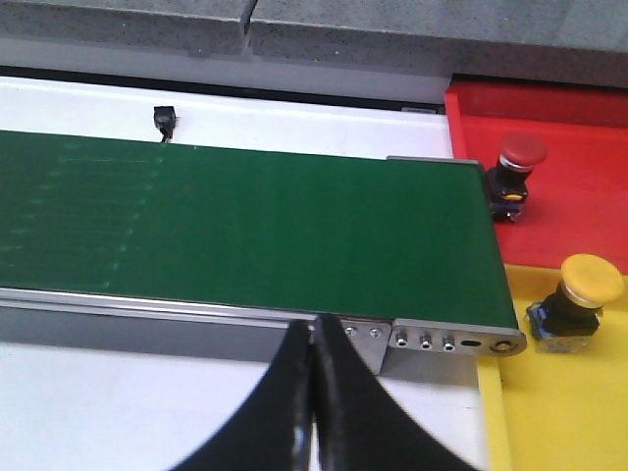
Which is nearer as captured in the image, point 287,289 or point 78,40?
point 287,289

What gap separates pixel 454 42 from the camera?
0.482 meters

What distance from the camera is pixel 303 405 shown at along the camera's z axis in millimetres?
78

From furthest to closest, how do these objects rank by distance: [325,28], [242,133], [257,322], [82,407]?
1. [242,133]
2. [325,28]
3. [82,407]
4. [257,322]

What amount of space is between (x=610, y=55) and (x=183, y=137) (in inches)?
17.09

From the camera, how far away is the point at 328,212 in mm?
350

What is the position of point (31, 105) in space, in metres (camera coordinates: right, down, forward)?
(-0.312, -0.133, 0.546)

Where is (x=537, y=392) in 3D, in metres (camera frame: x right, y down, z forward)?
(0.155, 0.116, 0.335)

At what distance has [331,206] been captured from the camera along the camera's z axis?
1.161 ft

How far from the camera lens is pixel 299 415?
0.243 ft

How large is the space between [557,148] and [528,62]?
9.7 centimetres

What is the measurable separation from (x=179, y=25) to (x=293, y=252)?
30.6 centimetres

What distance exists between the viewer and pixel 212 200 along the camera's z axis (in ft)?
1.161

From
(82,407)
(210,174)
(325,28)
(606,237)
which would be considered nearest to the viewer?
(82,407)

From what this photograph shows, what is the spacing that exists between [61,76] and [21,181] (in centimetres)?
26.6

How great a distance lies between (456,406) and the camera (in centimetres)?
32.9

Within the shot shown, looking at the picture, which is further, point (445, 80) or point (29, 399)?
point (445, 80)

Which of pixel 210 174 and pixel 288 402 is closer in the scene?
pixel 288 402

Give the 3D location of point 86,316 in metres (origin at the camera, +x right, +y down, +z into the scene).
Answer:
(-0.144, 0.059, 0.313)

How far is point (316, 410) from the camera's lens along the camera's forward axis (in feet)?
0.303

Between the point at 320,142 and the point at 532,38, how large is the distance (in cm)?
23.2

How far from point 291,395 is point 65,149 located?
37.3 centimetres

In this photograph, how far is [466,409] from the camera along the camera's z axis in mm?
327
